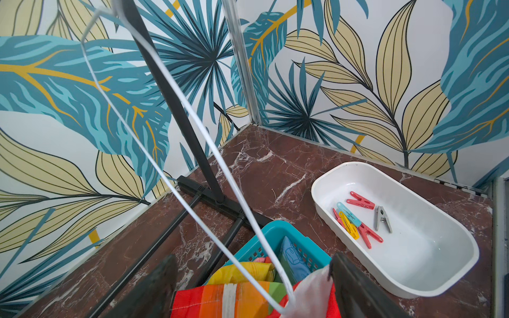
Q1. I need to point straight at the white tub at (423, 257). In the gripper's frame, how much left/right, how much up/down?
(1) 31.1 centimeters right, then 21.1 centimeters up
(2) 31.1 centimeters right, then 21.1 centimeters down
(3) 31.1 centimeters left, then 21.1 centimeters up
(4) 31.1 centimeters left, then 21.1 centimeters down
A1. (2)

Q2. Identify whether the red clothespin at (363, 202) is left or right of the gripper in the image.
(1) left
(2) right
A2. (2)

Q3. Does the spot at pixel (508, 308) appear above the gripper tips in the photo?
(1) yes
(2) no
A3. (2)

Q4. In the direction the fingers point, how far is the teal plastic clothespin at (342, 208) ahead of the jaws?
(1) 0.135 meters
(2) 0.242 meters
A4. (2)

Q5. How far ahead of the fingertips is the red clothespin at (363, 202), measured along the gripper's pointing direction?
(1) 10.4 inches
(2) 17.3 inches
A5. (1)

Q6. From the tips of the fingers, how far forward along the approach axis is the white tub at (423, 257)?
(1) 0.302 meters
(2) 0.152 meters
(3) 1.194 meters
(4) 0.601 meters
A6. (2)

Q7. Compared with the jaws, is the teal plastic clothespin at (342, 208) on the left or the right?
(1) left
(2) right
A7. (2)

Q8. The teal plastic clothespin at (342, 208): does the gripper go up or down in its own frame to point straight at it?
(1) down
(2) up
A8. (1)

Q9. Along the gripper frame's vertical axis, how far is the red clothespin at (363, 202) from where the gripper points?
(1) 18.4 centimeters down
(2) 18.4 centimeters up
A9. (1)

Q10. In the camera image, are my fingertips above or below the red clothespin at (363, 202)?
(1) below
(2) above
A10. (1)

